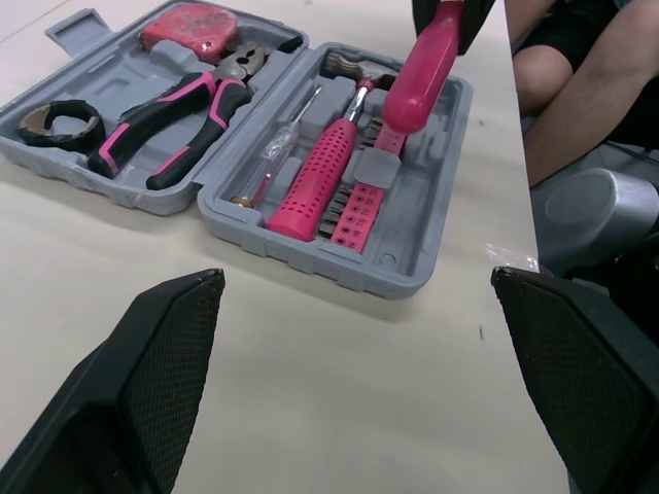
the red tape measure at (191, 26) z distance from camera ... 11.3 in
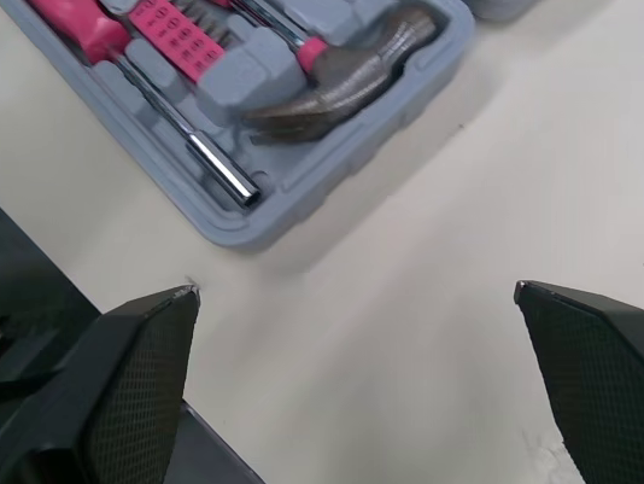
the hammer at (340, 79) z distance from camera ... 6.7 in
